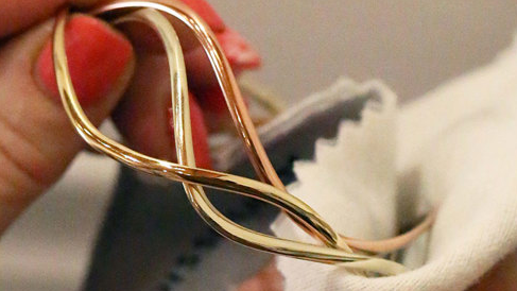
From the camera, how far is the gold bangle bracelet seen at x=187, y=153? No need to be exact. Tell me briefly.
Roughly 122 mm from the viewpoint.
